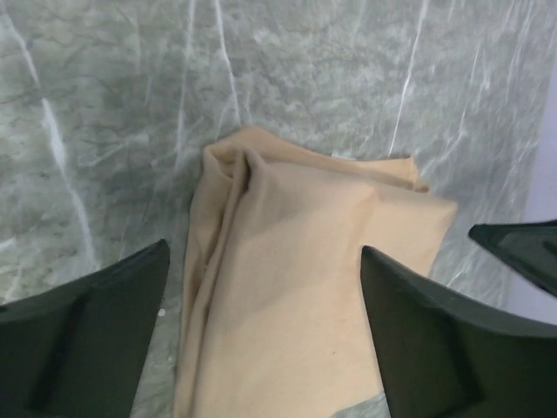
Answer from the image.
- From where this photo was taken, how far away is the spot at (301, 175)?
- Approximately 200 millimetres.
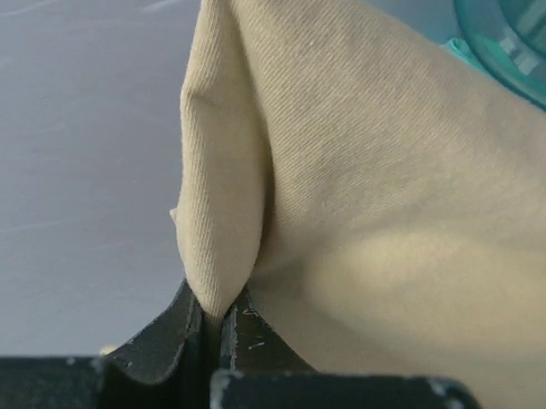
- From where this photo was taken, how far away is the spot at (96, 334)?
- Approximately 282 millimetres.
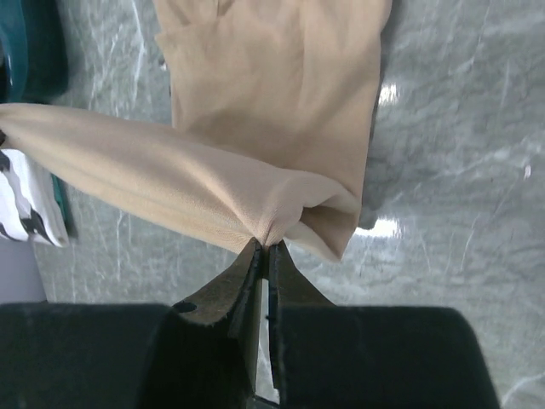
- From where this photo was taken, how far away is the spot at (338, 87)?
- Approximately 267 millimetres.
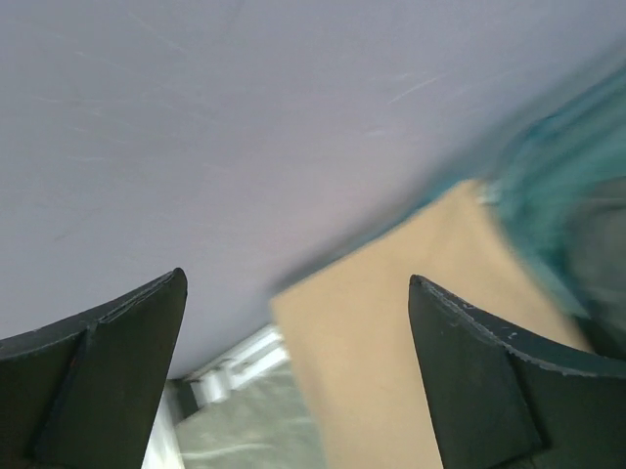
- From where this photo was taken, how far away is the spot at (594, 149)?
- Approximately 340 millimetres.
